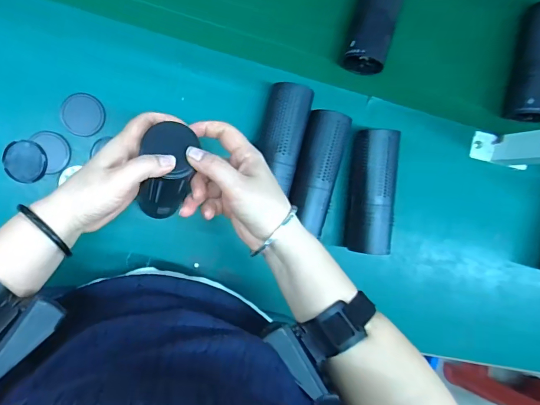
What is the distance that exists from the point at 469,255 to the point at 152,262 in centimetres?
47.4

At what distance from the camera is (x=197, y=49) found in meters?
0.544

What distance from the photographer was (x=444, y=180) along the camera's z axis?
64.4cm

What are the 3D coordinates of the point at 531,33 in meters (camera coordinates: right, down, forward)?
(0.370, -0.242, 0.640)

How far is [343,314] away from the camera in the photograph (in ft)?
1.105

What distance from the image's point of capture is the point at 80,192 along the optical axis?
0.304 m

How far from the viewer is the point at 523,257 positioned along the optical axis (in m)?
0.673

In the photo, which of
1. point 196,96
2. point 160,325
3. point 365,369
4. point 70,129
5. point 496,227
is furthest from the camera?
point 496,227

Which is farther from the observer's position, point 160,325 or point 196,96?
point 196,96

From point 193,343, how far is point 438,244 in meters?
0.471

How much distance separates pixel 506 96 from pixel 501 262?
0.825 feet

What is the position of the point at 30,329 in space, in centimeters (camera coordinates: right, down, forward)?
(-18.0, 9.5, 26.8)

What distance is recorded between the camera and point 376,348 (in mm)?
337

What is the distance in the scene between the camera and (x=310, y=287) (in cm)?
33.9

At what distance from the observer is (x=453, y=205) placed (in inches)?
25.17

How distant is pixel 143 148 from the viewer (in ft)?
1.086

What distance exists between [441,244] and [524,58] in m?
0.294

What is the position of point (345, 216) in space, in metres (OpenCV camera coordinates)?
(0.099, 0.020, 0.557)

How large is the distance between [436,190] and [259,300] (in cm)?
33.0

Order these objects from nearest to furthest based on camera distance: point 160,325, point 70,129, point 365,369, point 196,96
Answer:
point 160,325 < point 365,369 < point 70,129 < point 196,96

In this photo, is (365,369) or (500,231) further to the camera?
(500,231)

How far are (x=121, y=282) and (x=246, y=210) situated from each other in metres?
0.147
